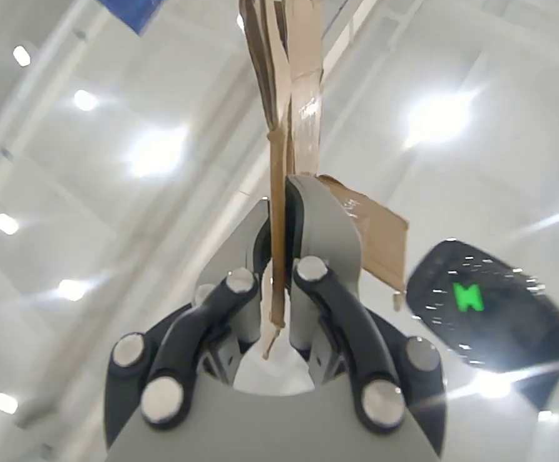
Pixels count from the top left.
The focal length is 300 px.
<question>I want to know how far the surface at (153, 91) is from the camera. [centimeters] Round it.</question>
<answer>Roughly 377 cm.</answer>
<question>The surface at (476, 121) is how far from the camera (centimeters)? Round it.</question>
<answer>About 337 cm from the camera.</answer>
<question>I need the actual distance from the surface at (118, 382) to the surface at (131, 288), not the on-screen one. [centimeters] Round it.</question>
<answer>465 cm or so.</answer>
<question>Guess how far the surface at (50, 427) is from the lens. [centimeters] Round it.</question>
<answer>It's 435 cm away.</answer>
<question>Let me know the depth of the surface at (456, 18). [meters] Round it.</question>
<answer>3.45 m from the camera.</answer>
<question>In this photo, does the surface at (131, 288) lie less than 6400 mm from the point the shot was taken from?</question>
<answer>yes</answer>
